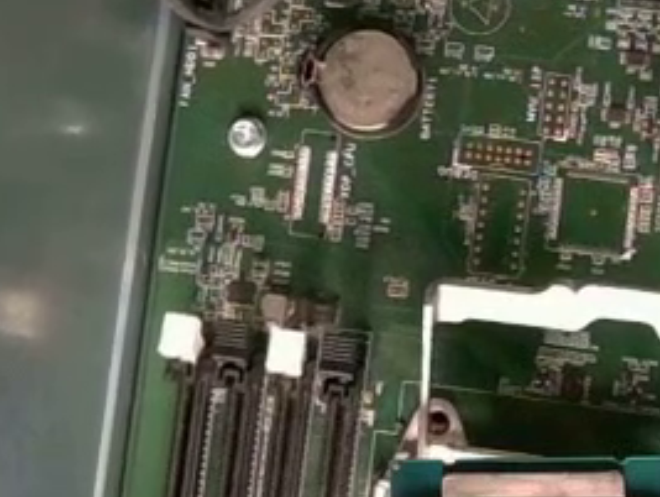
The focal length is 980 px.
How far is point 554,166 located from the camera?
0.633 feet

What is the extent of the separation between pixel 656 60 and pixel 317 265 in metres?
0.080

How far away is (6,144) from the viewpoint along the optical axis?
0.150 meters

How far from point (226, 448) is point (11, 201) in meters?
0.071

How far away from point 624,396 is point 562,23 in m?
0.076

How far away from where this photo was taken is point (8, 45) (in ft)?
0.481

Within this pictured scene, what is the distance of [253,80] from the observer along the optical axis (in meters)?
0.204

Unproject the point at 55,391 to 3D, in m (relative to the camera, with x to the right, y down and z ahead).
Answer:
(-0.047, 0.025, 0.180)

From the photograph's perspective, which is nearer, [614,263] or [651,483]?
[651,483]

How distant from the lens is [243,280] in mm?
205

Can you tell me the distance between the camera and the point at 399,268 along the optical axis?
199 mm

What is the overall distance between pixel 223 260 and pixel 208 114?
0.099 feet

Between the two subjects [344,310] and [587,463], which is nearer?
[587,463]

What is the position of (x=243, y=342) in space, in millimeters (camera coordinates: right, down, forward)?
(-15, 17, 186)

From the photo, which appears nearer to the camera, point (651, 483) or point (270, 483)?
point (651, 483)

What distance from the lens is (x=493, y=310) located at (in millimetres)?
188

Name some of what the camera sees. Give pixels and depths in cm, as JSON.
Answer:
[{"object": "cpu cover", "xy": [626, 315], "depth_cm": 18.4}]

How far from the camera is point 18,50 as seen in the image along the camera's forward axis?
149mm
